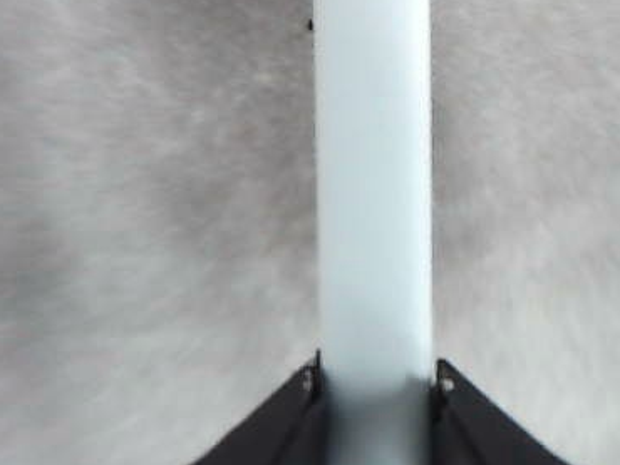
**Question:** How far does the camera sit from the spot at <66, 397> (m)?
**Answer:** roughly 0.218 metres

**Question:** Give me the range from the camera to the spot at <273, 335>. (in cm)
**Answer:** roughly 21.9 centimetres

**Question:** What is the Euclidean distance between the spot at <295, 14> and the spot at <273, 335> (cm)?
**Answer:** roughly 9.5 centimetres

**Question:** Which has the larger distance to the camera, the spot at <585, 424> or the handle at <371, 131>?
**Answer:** the spot at <585, 424>

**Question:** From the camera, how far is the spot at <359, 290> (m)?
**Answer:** roughly 0.115 metres

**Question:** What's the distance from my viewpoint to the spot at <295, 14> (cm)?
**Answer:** roughly 22.7 centimetres

